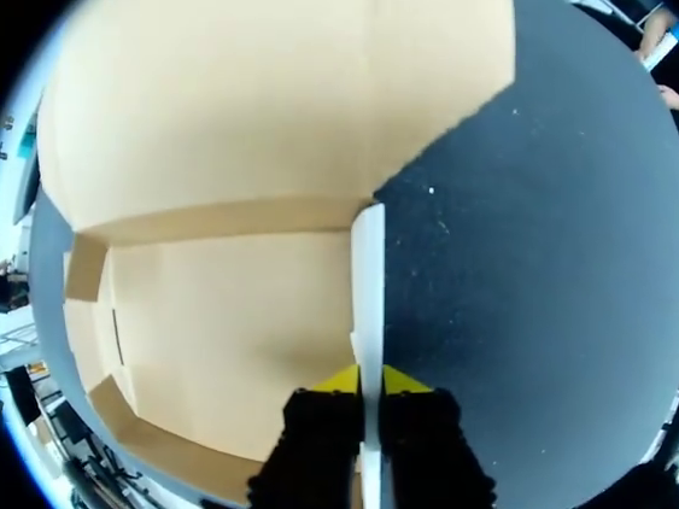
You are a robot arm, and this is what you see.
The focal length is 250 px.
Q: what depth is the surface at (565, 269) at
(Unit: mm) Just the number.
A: 95
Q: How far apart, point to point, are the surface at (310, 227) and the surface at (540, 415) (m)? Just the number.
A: 0.168
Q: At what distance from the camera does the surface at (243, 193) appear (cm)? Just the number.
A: 10.4
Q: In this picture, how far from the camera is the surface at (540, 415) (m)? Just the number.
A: 0.091
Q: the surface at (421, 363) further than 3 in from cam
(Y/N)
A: Y.
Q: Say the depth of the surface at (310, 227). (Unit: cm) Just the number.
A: 10.6
